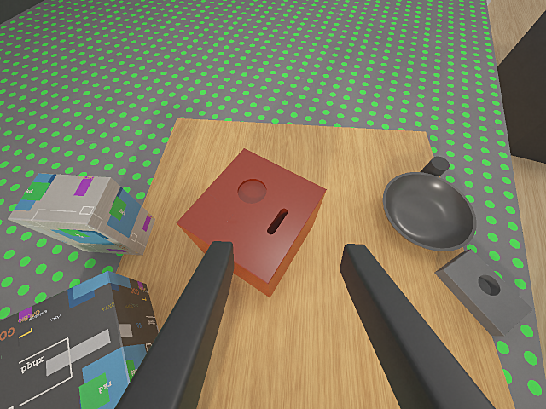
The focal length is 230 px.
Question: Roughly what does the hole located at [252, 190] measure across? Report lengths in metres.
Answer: 0.023 m

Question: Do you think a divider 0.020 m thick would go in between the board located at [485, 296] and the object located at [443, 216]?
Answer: No

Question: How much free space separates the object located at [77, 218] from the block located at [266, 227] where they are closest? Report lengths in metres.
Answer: 0.061 m

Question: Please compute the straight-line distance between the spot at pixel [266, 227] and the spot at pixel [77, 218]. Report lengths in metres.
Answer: 0.137 m

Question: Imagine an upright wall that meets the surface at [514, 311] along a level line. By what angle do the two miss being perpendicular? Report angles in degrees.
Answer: 0°

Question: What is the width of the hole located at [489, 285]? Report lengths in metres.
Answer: 0.018 m

